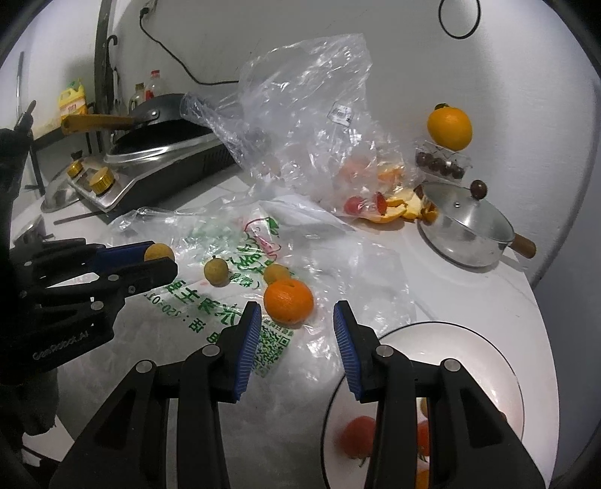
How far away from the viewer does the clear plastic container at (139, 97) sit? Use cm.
The camera is 54 centimeters from the clear plastic container at (139, 97).
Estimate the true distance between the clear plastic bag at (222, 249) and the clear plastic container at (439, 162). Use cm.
Roughly 42 centimeters.
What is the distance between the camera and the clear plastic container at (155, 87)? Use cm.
Approximately 51 centimeters.
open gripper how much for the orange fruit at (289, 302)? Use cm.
Roughly 4 centimeters.
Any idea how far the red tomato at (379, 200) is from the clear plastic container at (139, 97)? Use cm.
Roughly 84 centimeters in a straight line.
